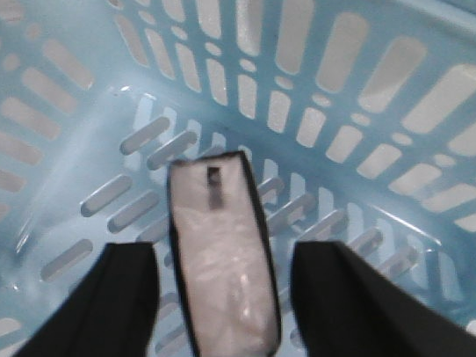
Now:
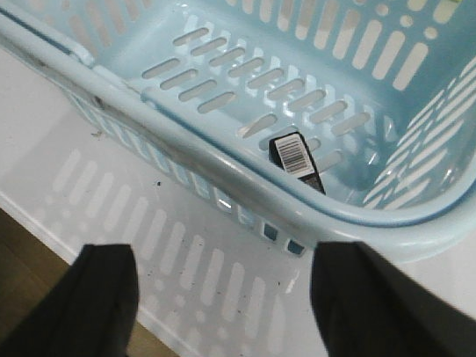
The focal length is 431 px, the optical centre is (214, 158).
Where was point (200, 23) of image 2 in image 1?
[156, 110]
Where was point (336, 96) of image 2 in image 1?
[365, 222]
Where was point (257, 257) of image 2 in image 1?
out of view
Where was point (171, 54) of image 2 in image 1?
[119, 170]
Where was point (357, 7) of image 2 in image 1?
[398, 144]
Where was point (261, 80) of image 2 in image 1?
hidden
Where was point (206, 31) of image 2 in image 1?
[166, 123]
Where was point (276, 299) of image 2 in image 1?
out of view
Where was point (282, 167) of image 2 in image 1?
out of view
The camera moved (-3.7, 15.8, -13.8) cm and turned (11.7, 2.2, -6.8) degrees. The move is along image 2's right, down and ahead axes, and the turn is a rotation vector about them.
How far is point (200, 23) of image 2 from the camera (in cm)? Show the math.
Same point in image 1: (156, 110)
Lens distortion: small
Corrected for the turn = (156, 110) rotated by (-11.7, -2.2, 6.8) degrees = (140, 191)
Parallax in y = 191 − 23 = 168 px
Pixels from centre = 191 − 158 = 33 px
Depth = (focal length × move down − pixels from centre × move ahead) / parallax = (431 × 15.8 − 33 × (-13.8)) / 168 = (6809.8 − (-455.4)) / 168 = 7265.2 / 168 = 43.2 cm
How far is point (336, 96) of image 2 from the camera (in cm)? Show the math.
Same point in image 1: (365, 222)
Lens distortion: small
Corrected for the turn = (365, 222) rotated by (-11.7, -2.2, 6.8) degrees = (340, 332)
Parallax in y = 332 − 96 = 236 px
Pixels from centre = 332 − 158 = 174 px
Depth = (focal length × move down − pixels from centre × move ahead) / parallax = (431 × 15.8 − 174 × (-13.8)) / 236 = (6809.8 − (-2401.2)) / 236 = 9211 / 236 = 39.0 cm
